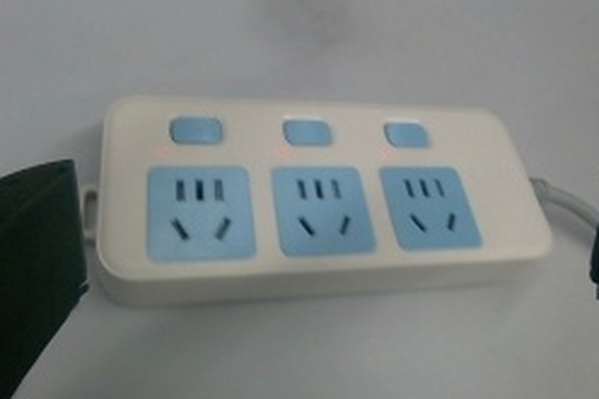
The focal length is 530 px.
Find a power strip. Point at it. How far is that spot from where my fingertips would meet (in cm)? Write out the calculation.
Where the fingertips would meet: pixel (334, 177), depth ≈ 11.4 cm
Power strip: pixel (269, 199), depth ≈ 18.2 cm
Forward = object depth - fingertip depth = 18.2 - 11.4 = 6.8 cm
Right of the fingertips ≈ -1.7 cm
Down from the fingertips ≈ 1.2 cm
Straight-line distance = √(forward² + right² + down²) = √(6.8² + (-1.7)² + 1.2²) = 7.1 cm
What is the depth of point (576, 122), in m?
0.288
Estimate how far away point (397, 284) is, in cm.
19.2
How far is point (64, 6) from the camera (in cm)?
24.6
